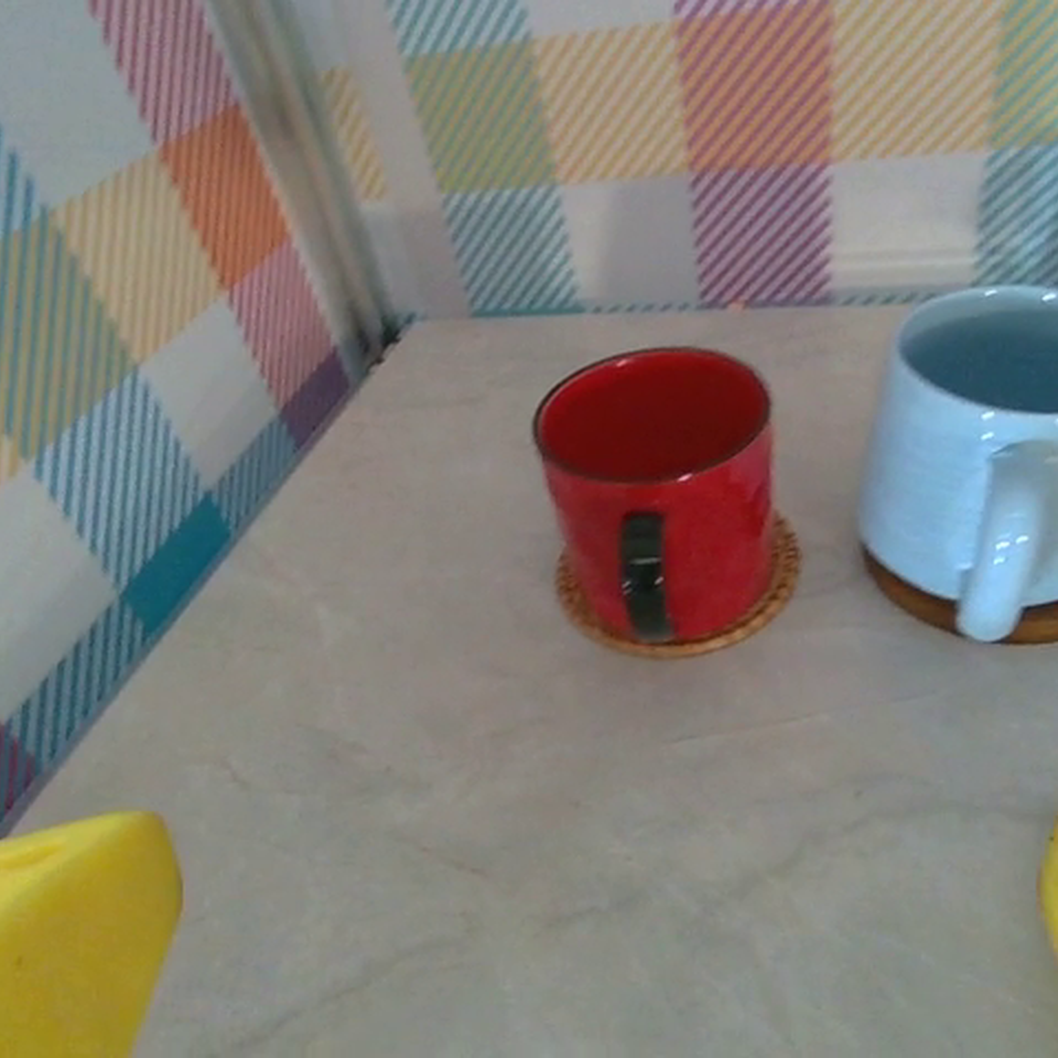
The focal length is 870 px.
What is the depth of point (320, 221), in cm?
60.1
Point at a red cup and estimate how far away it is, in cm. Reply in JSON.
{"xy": [657, 490], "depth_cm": 28.6}
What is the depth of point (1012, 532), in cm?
26.4
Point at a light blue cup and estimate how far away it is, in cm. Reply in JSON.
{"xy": [1006, 455], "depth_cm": 27.7}
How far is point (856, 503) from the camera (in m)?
0.400
